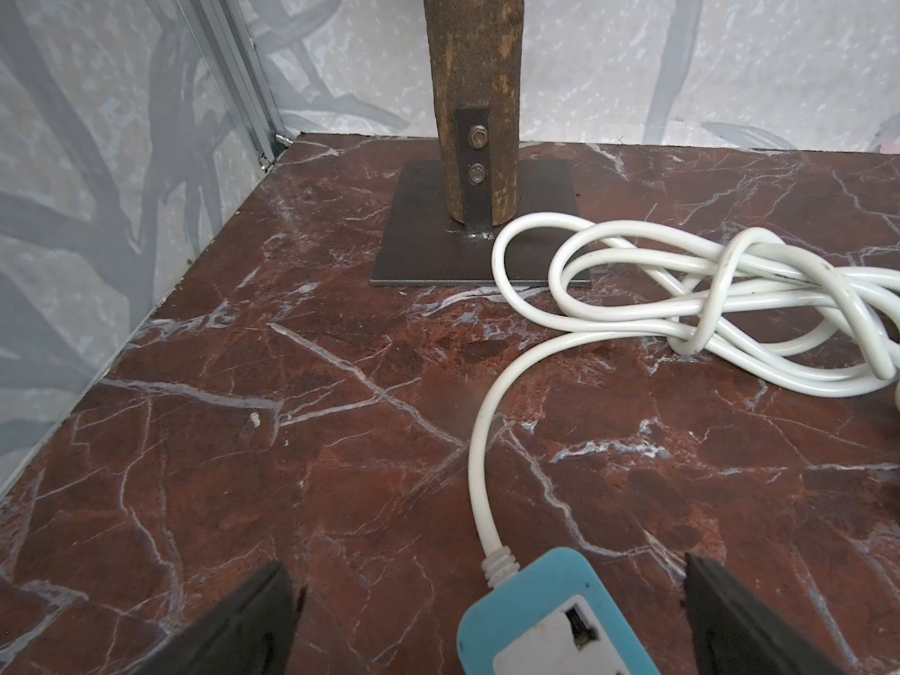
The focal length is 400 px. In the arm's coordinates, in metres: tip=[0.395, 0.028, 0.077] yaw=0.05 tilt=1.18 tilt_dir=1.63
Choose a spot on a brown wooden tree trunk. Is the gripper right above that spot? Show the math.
Brown wooden tree trunk: pixel (474, 93)
Going straight down, the gripper lands at: (488, 613)
Offset right in the image ≈ -0.005 m
Offset up in the image ≈ 0.218 m
Image right, in the arm's axes = (cos(yaw), sin(yaw)) = (cos(0.05), sin(0.05)) = (0.999, 0.050)
Image up, in the arm's axes = (-sin(yaw), cos(yaw)) = (-0.050, 0.999)
Move = offset right × image right + offset up × image up = -0.005 × (0.999, 0.050) + 0.218 × (-0.050, 0.999) = (-0.016, 0.218) m
Goal = tip + move = (0.395, 0.028) + (-0.016, 0.218) = (0.379, 0.246) m
Length of the move = √((-0.016)² + 0.218²) = 0.219 m
Lined up (within 0.02 m)? 0.219 ≥ 0.02, so no
